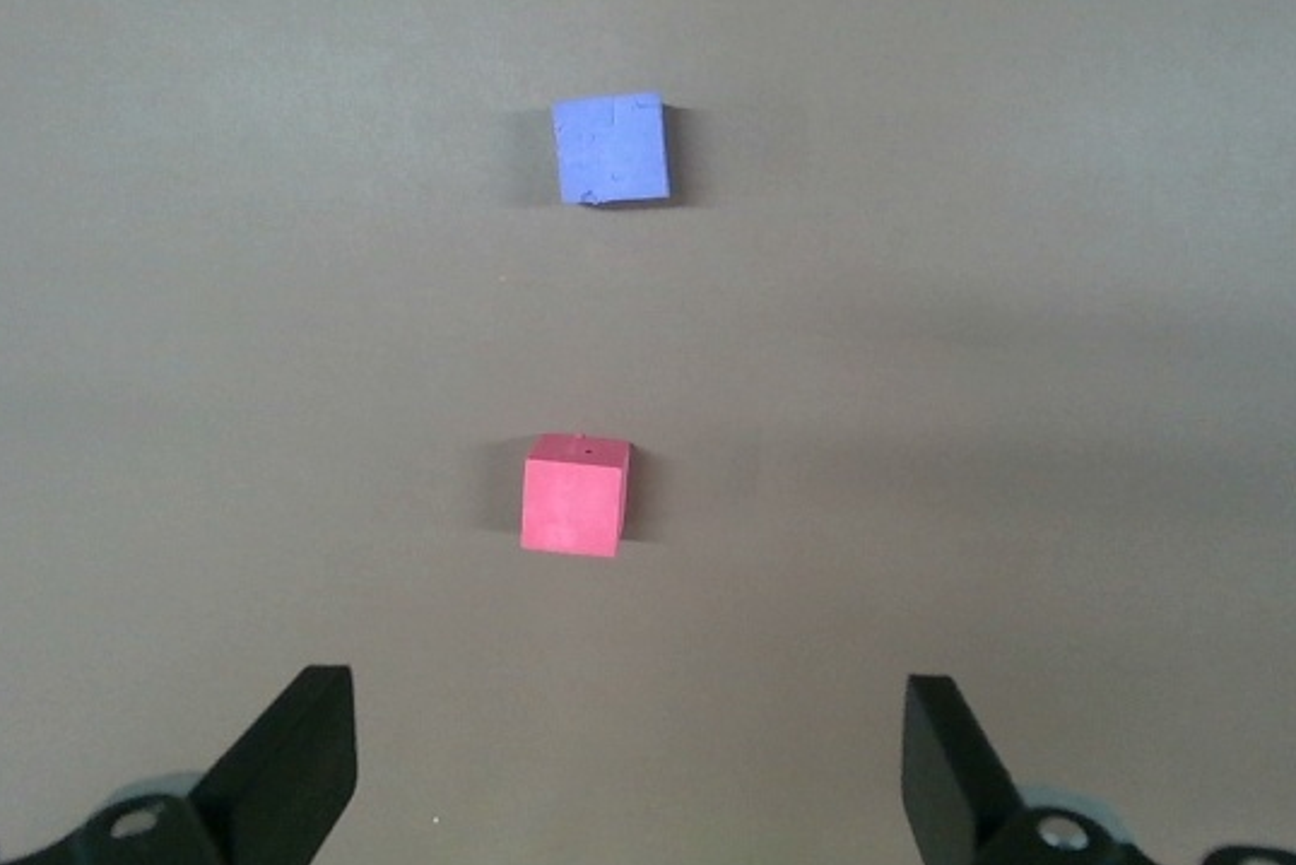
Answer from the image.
- how wide is the pinkish-red cube at (574, 499), more than 3 centimeters?
- Yes
- How much distance separates the camera from the pinkish-red cube at (574, 499), in cm?
- 57.8 centimeters
- If you measured straight from the pinkish-red cube at (574, 499) to the purple-blue cube at (613, 153) with a ruler, what would you get, in cm?
- 21.0 centimeters
